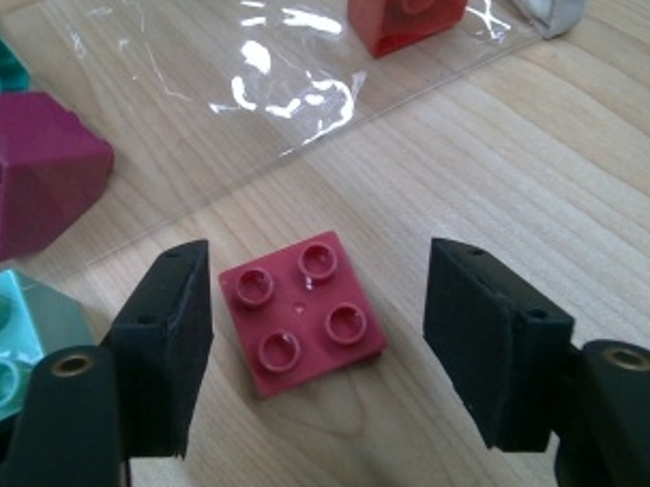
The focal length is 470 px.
Say which is nearer to the lens: the spot at pixel (249, 284) or the spot at pixel (200, 131).

spot at pixel (249, 284)

Checking: how far is the spot at pixel (247, 174) from my camera right now in mm? Leave out the unit.

133

Distance from camera: which is greater, the spot at pixel (314, 333) or the spot at pixel (434, 194)?

spot at pixel (434, 194)

Please give distance of the spot at pixel (200, 131) from the spot at pixel (520, 247). Answer in mm. Leave out the unit.

96

what's the real distance the spot at pixel (249, 284) to the spot at pixel (247, 174)
Answer in mm. Leave out the unit.

35

What's the length of the vector from the spot at pixel (314, 333) to the spot at pixel (434, 194) in mm? Leave out the unit.

53

Give me the range from the camera to the spot at pixel (241, 423). Answer in mm. Leave out the unit.

110

Can you tell how far the spot at pixel (520, 247) is from the camera in mm? Leave out the unit.

128

